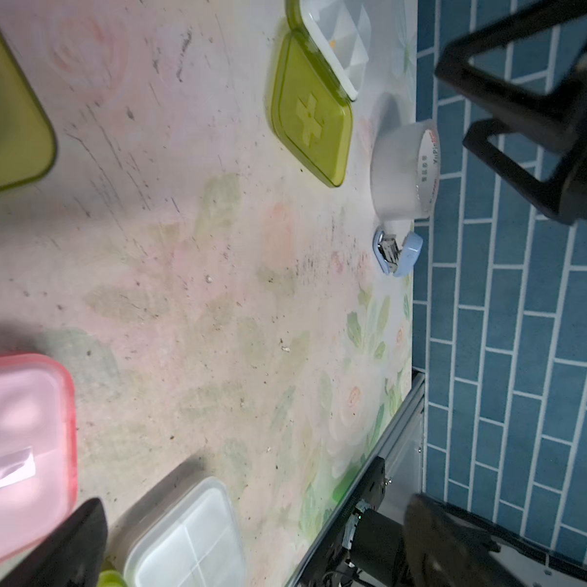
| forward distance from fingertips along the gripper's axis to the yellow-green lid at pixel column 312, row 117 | 23.1 cm. |
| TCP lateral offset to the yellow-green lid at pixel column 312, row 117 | 4.5 cm to the right. |
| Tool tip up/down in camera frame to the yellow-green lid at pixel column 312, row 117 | Up. |
